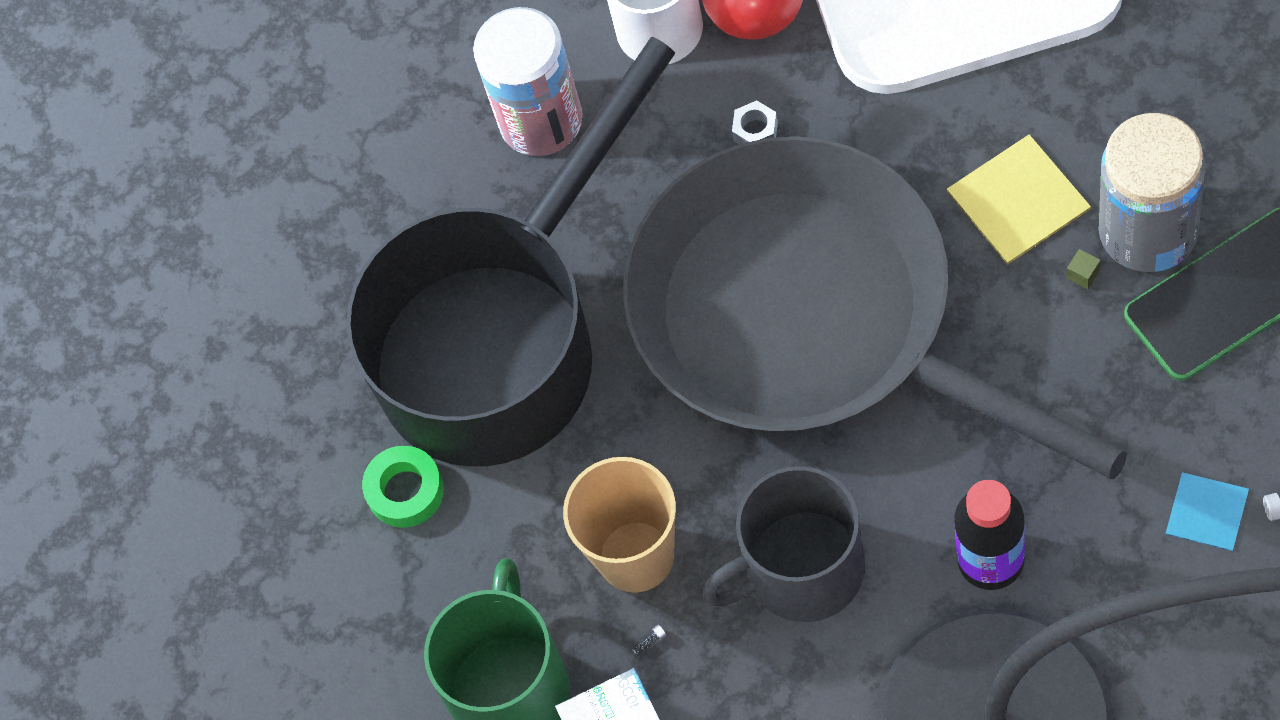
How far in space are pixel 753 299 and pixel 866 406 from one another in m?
0.143

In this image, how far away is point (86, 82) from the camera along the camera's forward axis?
7.837 ft

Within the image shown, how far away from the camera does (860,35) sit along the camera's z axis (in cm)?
231.6

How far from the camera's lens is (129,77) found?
2386mm

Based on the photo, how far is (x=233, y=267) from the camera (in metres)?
2.304

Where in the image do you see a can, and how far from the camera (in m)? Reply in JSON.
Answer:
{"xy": [528, 81], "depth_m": 2.202}

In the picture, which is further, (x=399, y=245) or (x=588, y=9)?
(x=588, y=9)

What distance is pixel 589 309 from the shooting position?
2.252 meters

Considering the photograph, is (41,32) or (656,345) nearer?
(656,345)

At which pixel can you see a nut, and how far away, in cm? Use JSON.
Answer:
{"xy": [752, 115], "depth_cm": 229.3}

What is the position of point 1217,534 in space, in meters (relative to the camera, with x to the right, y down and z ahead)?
(0.411, 0.124, 2.117)

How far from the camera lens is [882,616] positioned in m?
2.125

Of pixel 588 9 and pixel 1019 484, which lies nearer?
pixel 1019 484

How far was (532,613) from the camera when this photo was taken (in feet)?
6.757

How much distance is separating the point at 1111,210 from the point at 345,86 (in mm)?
620

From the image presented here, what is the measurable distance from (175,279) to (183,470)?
0.161 meters

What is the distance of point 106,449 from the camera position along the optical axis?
7.396 feet

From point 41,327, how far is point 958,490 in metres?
0.719

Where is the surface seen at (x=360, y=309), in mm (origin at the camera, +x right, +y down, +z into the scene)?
(-206, -37, 2191)
